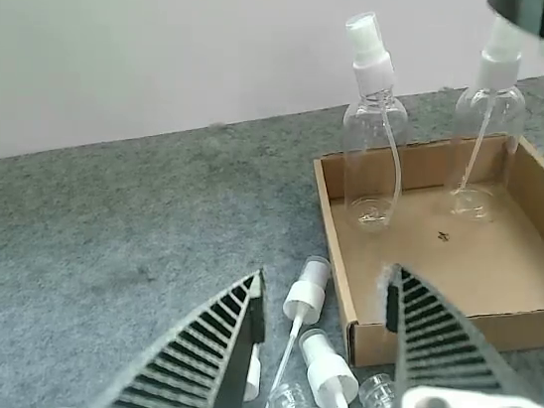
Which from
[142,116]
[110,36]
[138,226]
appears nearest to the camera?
[138,226]

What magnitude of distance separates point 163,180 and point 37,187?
121 mm

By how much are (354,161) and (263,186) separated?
0.11 metres

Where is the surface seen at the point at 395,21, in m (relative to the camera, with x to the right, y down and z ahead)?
(0.117, -0.173, 0.426)

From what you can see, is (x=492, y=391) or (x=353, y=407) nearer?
(x=492, y=391)

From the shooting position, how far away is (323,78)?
0.46 m

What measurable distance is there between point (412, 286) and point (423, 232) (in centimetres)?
21.0

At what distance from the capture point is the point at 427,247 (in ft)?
1.00

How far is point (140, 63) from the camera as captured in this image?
0.43 meters

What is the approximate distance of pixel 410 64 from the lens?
1.483 ft

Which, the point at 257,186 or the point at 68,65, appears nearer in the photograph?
the point at 257,186

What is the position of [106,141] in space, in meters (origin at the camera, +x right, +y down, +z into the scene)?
(-0.172, -0.065, 0.477)

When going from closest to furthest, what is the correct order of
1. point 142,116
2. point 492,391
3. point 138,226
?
point 492,391
point 138,226
point 142,116

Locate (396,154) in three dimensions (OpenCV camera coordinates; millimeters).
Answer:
(82, -33, 294)

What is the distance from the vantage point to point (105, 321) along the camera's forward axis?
0.29 m

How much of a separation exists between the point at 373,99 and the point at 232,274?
14.8 centimetres

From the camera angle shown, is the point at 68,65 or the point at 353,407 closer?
the point at 353,407

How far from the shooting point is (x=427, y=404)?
0.248 ft

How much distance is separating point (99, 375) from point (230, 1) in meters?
0.32

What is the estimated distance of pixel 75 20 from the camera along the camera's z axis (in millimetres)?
408

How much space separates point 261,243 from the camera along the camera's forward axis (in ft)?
1.08

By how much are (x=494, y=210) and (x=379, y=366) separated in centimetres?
15.5

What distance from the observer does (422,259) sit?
29.6cm
